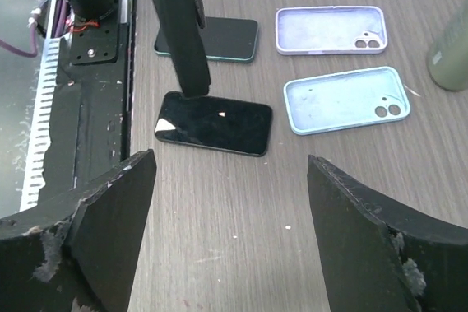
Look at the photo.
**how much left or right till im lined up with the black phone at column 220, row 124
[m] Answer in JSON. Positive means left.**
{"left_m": 0.018}

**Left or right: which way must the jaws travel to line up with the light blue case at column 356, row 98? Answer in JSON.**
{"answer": "right"}

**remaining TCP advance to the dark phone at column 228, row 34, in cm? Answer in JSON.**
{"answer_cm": 34.0}

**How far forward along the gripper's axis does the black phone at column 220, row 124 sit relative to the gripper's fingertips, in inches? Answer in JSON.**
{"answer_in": 8.2}

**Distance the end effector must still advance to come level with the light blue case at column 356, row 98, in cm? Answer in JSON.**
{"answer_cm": 23.7}

